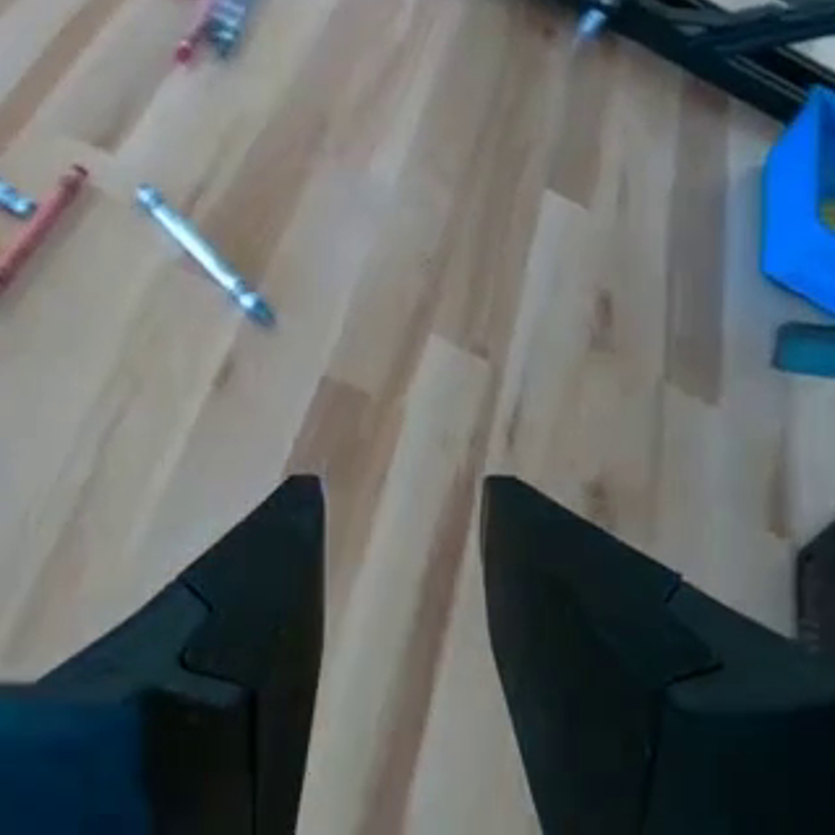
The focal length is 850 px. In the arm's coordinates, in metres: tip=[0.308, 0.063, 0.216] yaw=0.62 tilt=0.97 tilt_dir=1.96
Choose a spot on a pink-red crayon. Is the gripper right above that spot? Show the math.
Pink-red crayon: at (24, 246)
Spot straight below the gripper: (160, 772)
Gap right in the picture: about -0.086 m
Gap up in the picture: about 0.204 m
Picture right, in the arm's axes = (cos(yaw), sin(yaw)) = (cos(0.62), sin(0.62)) = (0.814, 0.581)
Picture up, in the arm's axes = (-sin(yaw), cos(yaw)) = (-0.581, 0.814)
Move = gap right * picture right + gap up * picture up = -0.086 * (0.814, 0.581) + 0.204 * (-0.581, 0.814) = (-0.189, 0.116) m
New position = tip + move = (0.308, 0.063) + (-0.189, 0.116) = (0.119, 0.179) m
Length of the move = sqrt((-0.189)^2 + 0.116^2) = 0.222 m
Lined up (within 0.02 m)? 0.222 >= 0.02, so no
